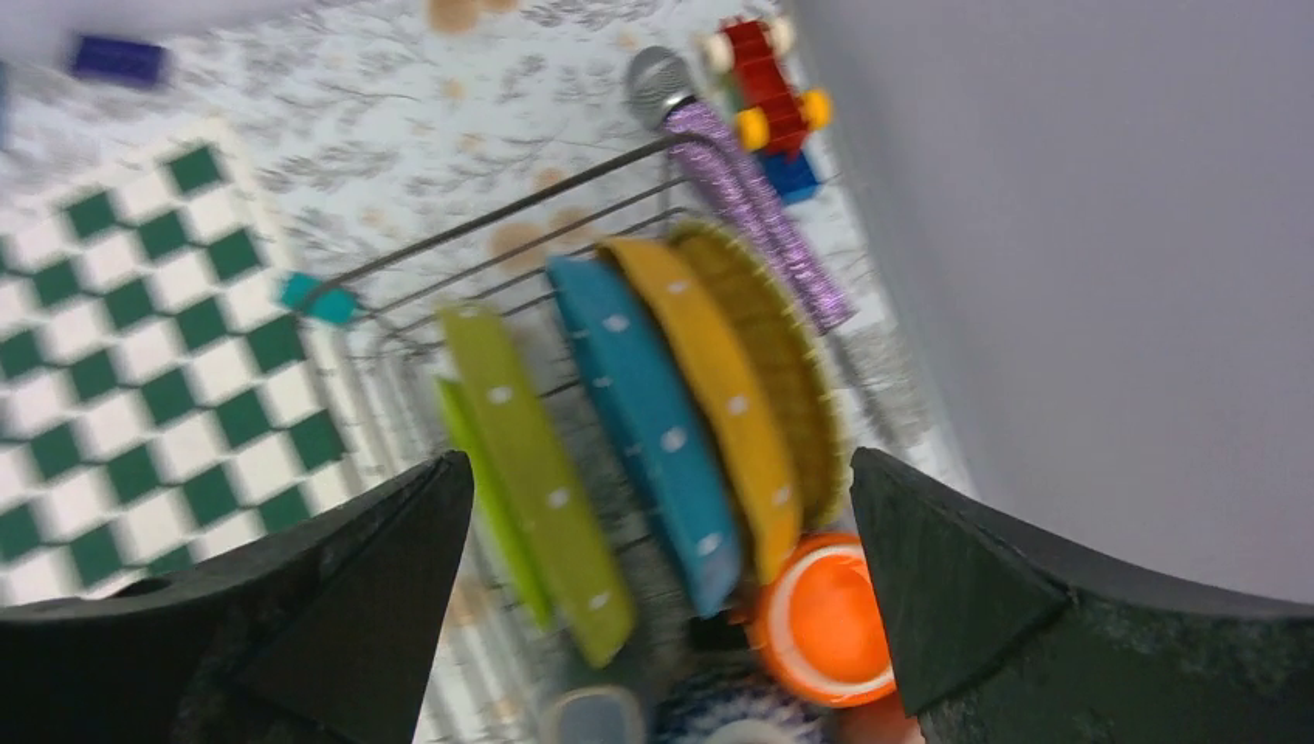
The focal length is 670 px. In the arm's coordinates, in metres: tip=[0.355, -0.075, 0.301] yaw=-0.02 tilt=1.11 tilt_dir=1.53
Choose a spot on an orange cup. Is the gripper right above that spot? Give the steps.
Orange cup: pixel (814, 628)
Spot straight below the gripper: (650, 495)
Error right in the picture ≈ 0.081 m
Error up in the picture ≈ -0.058 m
Picture right, in the arm's axes = (cos(yaw), sin(yaw)) = (cos(-0.02), sin(-0.02)) = (1.000, -0.020)
Picture up, in the arm's axes = (-sin(yaw), cos(yaw)) = (0.020, 1.000)
Move = error right × picture right + error up × picture up = 0.081 × (1.000, -0.020) + (-0.058) × (0.020, 1.000) = (0.080, -0.060) m
Goal = tip + move = (0.355, -0.075) + (0.080, -0.060) = (0.435, -0.135) m
Distance to move = √(0.080² + (-0.060)²) = 0.100 m
Lined up (within 0.02 m)? 0.100 ≥ 0.02, so no
